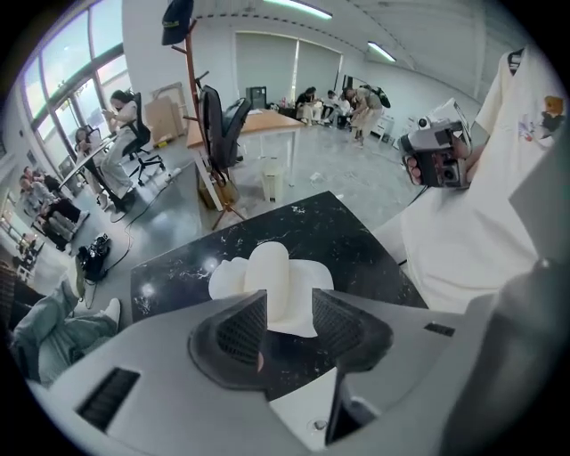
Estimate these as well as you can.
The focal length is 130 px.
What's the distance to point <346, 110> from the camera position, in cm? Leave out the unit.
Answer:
328.3
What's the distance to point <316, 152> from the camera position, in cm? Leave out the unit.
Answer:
237.0
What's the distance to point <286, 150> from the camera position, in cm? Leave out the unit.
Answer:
232.1
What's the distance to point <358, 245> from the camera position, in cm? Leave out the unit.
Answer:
24.9
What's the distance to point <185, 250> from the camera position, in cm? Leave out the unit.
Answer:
22.6
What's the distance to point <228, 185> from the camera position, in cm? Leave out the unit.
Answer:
123.2
